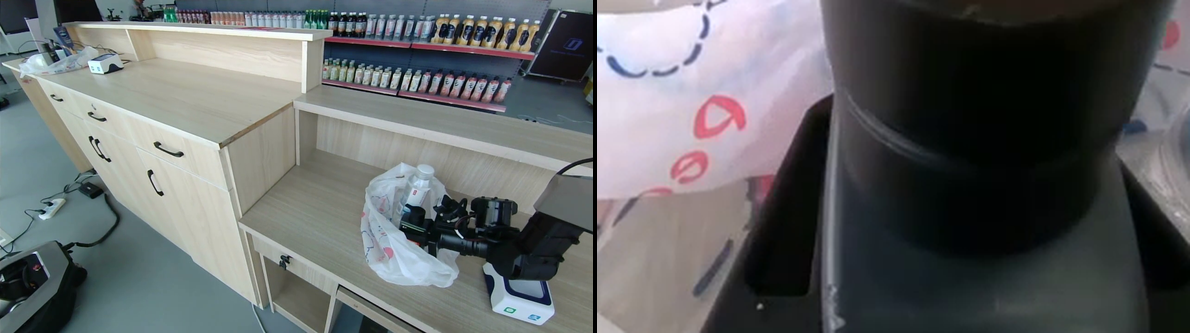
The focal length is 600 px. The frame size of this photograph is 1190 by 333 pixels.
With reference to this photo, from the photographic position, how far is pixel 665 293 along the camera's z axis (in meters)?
0.170

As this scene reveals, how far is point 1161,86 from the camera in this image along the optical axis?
0.190 m

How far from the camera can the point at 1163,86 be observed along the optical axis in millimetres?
190

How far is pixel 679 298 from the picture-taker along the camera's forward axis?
170 millimetres

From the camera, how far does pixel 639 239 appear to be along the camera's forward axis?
0.177 metres

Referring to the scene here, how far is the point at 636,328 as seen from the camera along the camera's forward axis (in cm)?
16.7
